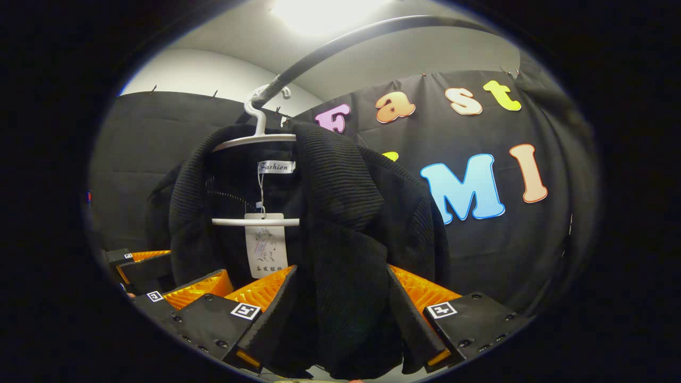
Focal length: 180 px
depth check: the spot at (283,196) vs the spot at (206,193), which is farther
Answer in a sentence.
Answer:
The farther one is the spot at (283,196).
From the viewpoint of this shot, is the spot at (239,295) under 1in away? Return a boolean.
Answer:
false
In this picture, how far from the camera is the spot at (482,162)? I need it in inches. Tell me briefly.
Answer:
Depth: 20.6in.
From the camera, how far is the spot at (287,162)? I need it in inches. Tell me briefly.
Answer:
Estimated at 7.2in.
What distance separates the spot at (482,162) from the spot at (283,196)? I need it in inches. Tell me briefly.
Answer:
29.6in
What is the depth value of the spot at (406,276)? I need it in inches. Tell me briefly.
Answer:
Maybe 4.3in.
the spot at (205,194) further than 3in from cam
Return a boolean.
Answer:
true
